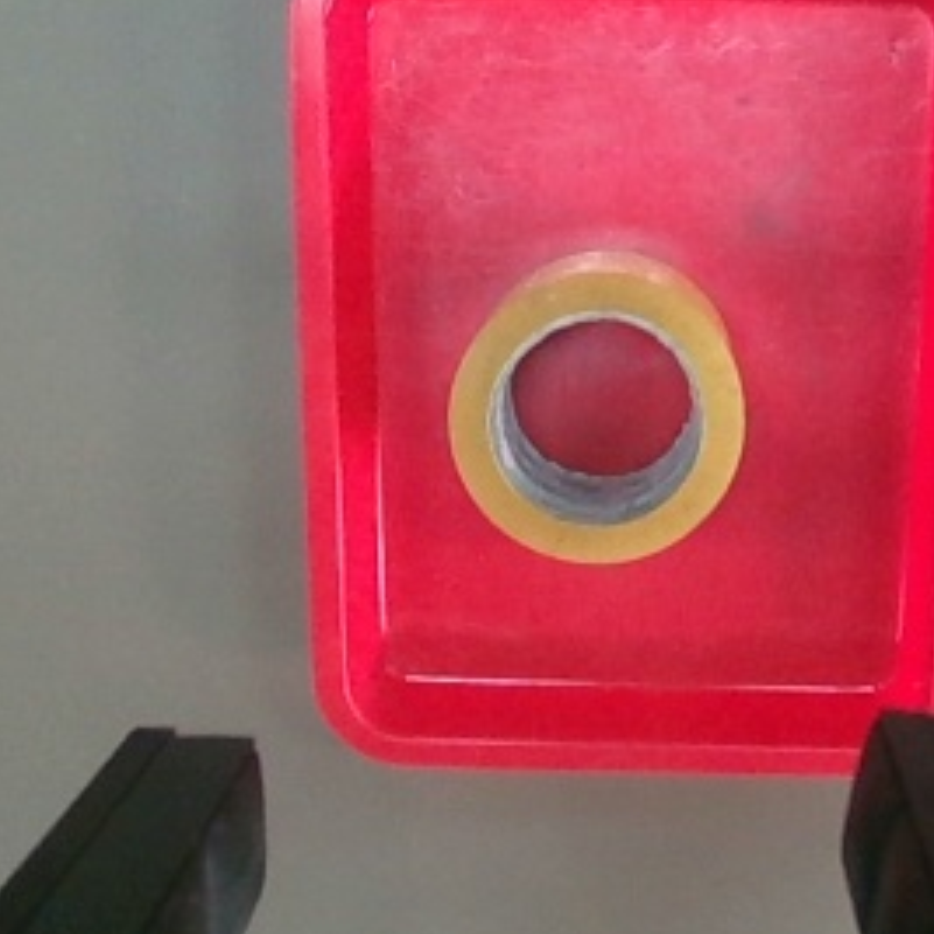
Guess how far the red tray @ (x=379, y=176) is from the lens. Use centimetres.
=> 53.1 centimetres
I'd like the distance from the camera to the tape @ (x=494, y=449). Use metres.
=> 0.501 metres
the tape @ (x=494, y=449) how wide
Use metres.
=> 0.113 metres
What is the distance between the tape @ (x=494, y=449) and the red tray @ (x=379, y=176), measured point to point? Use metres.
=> 0.119 metres
